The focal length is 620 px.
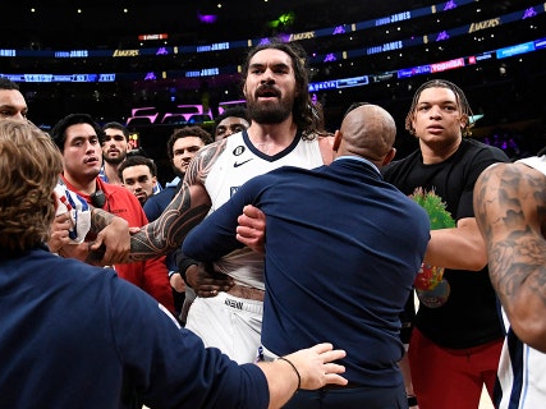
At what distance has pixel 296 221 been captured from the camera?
226cm

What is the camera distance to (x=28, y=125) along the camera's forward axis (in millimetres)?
1505

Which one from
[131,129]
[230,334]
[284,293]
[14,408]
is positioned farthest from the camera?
[131,129]

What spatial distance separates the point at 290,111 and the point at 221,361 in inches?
76.0

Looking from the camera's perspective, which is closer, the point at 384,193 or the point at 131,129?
the point at 384,193

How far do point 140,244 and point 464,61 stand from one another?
2248 cm

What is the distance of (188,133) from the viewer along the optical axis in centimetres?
556

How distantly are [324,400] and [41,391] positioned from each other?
44.7 inches

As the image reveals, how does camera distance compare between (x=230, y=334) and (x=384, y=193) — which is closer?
(x=384, y=193)

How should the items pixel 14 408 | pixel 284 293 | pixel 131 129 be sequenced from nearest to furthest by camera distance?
pixel 14 408 < pixel 284 293 < pixel 131 129

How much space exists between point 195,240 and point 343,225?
0.72m

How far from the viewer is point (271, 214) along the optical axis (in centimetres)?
233

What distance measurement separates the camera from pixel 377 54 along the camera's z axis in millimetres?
26366

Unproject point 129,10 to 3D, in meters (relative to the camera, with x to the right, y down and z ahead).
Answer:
(-7.03, -9.52, 29.83)

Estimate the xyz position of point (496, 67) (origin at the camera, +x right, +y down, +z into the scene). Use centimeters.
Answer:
(831, -513, 2365)

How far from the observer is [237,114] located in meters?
5.19

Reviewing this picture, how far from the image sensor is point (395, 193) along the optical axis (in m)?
2.32

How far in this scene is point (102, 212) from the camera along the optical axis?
2978mm

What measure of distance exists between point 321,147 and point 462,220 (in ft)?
2.50

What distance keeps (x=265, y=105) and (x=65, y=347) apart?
2.06m

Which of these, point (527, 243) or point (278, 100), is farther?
point (278, 100)

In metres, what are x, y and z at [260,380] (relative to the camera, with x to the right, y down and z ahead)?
(-0.03, 0.45, 1.59)

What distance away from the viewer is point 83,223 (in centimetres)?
273
